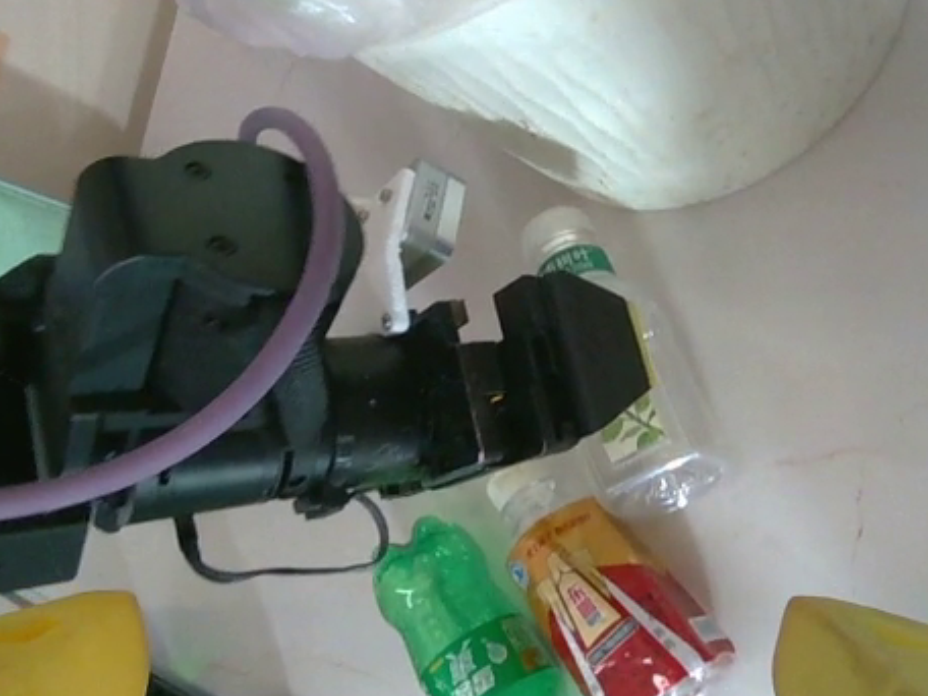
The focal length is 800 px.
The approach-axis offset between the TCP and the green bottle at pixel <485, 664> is 19.3 cm.
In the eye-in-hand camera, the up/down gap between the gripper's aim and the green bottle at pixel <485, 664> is 22.1 cm down.
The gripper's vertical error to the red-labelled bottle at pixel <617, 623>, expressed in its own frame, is 17.7 cm down.
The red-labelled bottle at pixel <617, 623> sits 25.8 cm from the gripper's fingertips.
